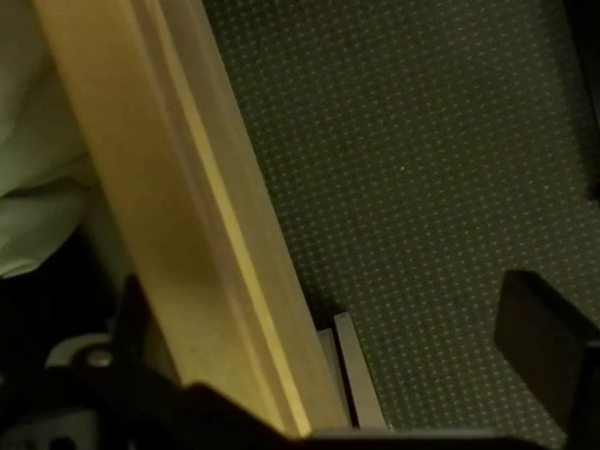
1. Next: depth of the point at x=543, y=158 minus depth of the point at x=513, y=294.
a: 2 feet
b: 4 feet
b
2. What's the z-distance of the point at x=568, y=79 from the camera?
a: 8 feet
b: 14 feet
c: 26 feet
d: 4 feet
d
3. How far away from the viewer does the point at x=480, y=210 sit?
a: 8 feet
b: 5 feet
b
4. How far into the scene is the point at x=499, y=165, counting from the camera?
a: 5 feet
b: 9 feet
a
